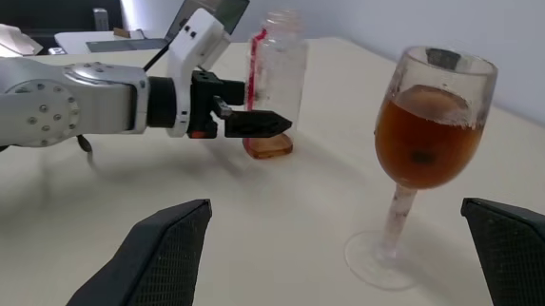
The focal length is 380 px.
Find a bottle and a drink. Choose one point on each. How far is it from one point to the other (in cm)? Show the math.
Bottle: at (278, 49), depth ≈ 34.8 cm
Drink: at (428, 142), depth ≈ 22.0 cm
Difference in the image plane ≈ 13.7 cm
Depth difference = 34.8 − 22.0 = 12.8 cm
Straight-line distance = √(difference in the image plane² + depth difference²) = √(13.7² + 12.8²) = 18.7 cm
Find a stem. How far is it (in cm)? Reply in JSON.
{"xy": [404, 195], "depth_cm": 26.8}
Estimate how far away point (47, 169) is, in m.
0.353
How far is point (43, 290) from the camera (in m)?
0.250
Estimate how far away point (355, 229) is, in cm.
34.0
